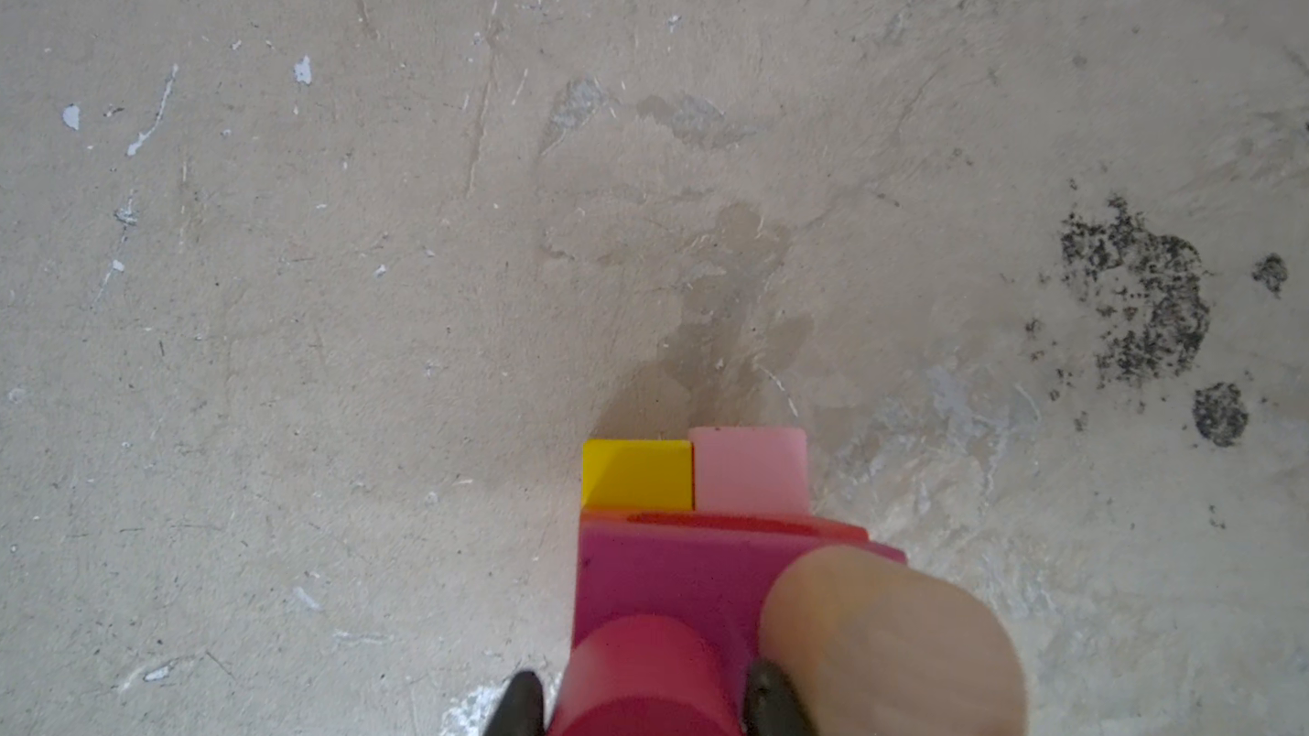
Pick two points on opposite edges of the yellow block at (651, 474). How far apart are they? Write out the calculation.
Physical span ≈ 2.8 cm
Opposite edges: (583, 474), (692, 475)
Span in the image = √((692 - 583)² + (475 - 474)²) = 109 px
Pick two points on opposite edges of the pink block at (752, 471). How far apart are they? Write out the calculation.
Physical span ≈ 2.9 cm
Opposite edges: (694, 471), (807, 471)
Span in the image = 807 - 694 = 113 px
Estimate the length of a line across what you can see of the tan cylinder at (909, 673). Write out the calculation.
Physical span ≈ 2.8 cm
Opposite edges: (816, 729), (998, 621)
Span in the image = √((998 - 816)² + (729 - 621)²) = 212 px
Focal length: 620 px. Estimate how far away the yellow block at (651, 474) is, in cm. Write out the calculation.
Distance from the camera = focal length × physical span / span in the image = 620 × 2.8 / 109 = 15.9 cm
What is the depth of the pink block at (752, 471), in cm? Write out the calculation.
Distance from the camera = focal length × physical span / span in the image = 620 × 2.9 / 113 = 15.9 cm
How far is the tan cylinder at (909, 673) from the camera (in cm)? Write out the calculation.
Distance from the camera = focal length × physical span / span in the image = 620 × 2.8 / 212 = 8.2 cm
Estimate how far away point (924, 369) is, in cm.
19.3
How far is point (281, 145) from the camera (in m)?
0.19
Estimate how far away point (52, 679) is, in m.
0.17
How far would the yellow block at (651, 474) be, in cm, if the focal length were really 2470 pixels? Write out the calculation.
Distance from the camera = focal length × physical span / span in the image = 2470 × 2.8 / 109 = 63.4 cm
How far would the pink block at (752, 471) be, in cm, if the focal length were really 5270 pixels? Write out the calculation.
Distance from the camera = focal length × physical span / span in the image = 5270 × 2.9 / 113 = 135.2 cm
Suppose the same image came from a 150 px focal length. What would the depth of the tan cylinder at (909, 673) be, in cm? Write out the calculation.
Distance from the camera = focal length × physical span / span in the image = 150 × 2.8 / 212 = 2.0 cm
